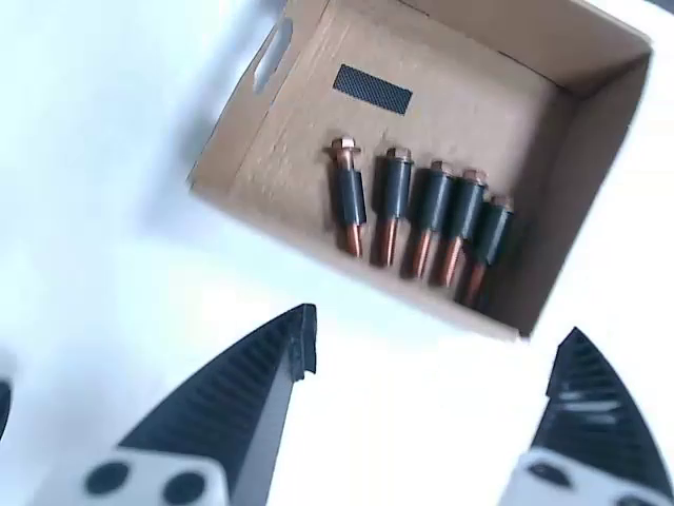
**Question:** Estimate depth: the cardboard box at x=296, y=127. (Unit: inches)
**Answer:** 11.7 inches

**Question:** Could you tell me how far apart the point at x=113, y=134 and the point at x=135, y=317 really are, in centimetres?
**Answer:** 11.1 centimetres

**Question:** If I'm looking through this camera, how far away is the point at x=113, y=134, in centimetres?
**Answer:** 28.7 centimetres

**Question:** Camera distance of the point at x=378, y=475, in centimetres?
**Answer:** 28.4 centimetres

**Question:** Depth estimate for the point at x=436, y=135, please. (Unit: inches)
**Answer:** 11.9 inches

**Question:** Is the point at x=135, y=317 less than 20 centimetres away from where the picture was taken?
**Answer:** No

